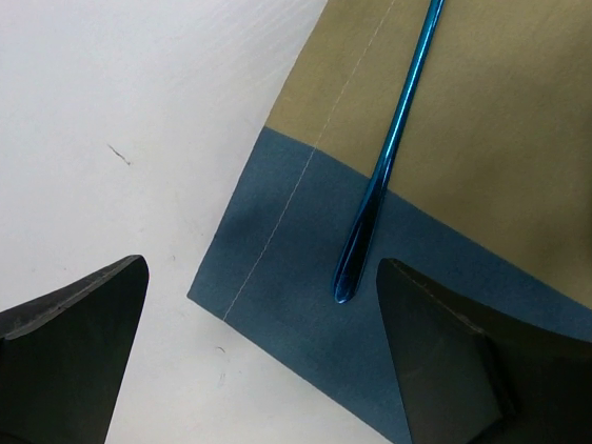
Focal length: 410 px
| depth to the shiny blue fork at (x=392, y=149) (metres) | 0.16 |
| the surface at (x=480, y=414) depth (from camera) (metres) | 0.08 |
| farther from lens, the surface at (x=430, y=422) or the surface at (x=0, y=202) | surface at (x=0, y=202) |
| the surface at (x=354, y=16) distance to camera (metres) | 0.16 |
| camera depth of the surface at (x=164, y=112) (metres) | 0.20 |
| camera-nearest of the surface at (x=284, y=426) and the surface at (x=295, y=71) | surface at (x=295, y=71) |
